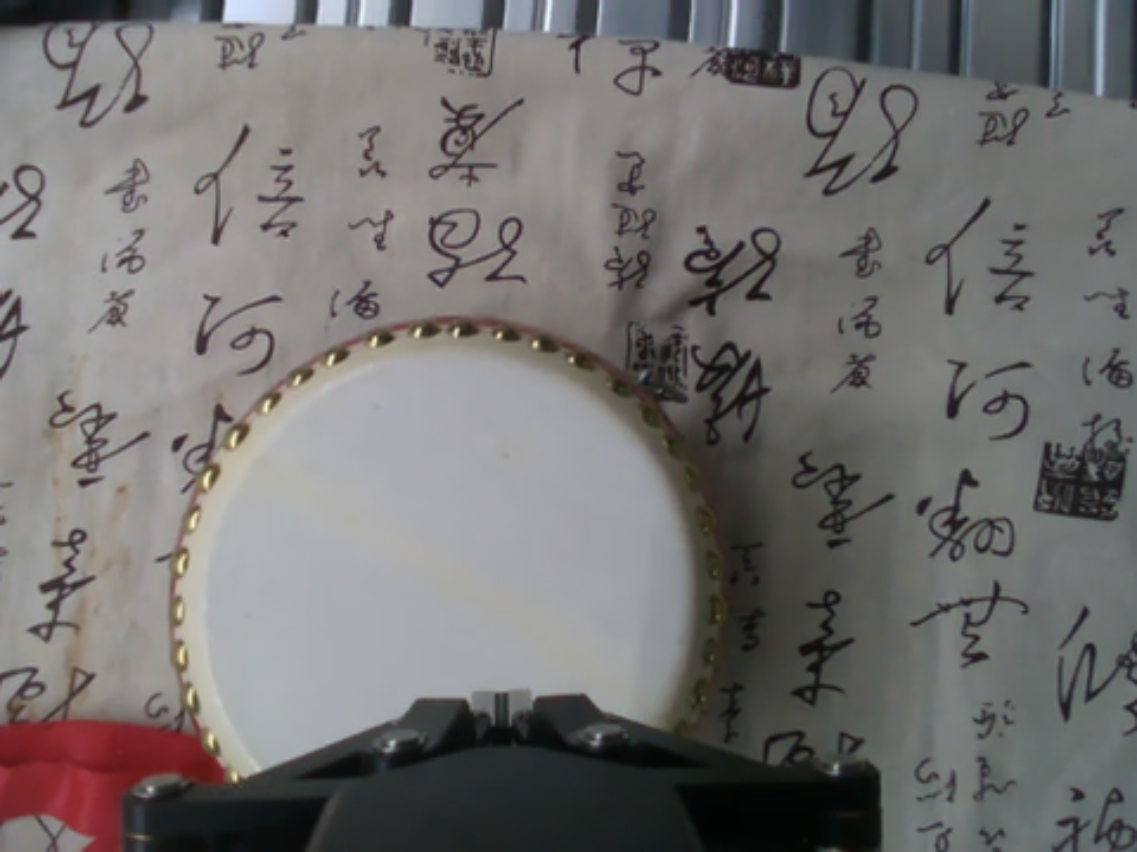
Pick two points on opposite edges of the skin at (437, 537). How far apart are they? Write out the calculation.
True size ≈ 15.4 cm
Endpoints: (173, 565), (706, 509)
Size in pixels = √((706 − 173)² + (565 − 509)²) = 536 px
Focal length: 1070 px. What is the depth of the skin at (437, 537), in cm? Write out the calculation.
Depth = focal length × true size ÷ size in pixels = 1070 × 15.4 ÷ 536 = 30.7 cm
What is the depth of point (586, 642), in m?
0.298
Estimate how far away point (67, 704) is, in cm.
40.3
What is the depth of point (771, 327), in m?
0.421
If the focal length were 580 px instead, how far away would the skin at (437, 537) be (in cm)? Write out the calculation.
Depth = focal length × true size ÷ size in pixels = 580 × 15.4 ÷ 536 = 16.7 cm
